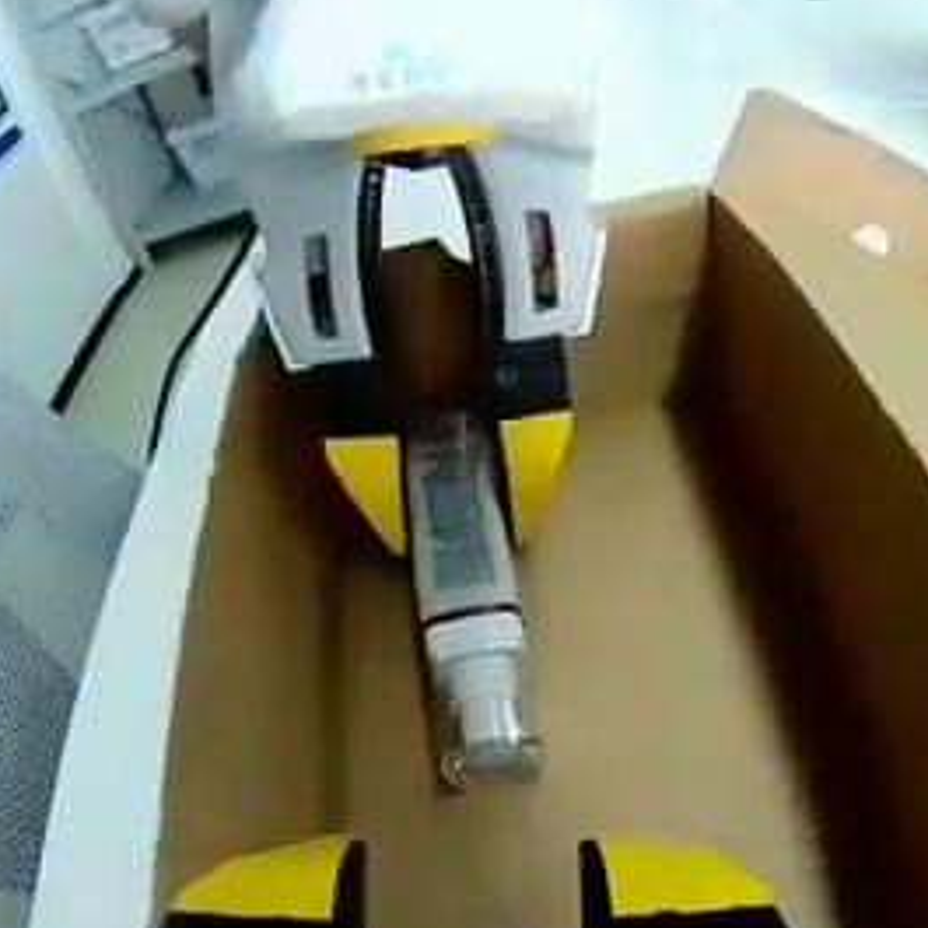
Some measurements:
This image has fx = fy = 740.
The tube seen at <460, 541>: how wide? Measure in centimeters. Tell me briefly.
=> 2.8 cm, roughly.
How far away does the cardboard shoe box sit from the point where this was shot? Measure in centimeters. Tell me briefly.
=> I'd estimate 14.1 cm.
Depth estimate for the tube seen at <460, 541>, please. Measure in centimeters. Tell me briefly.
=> 21.0 cm from the camera.
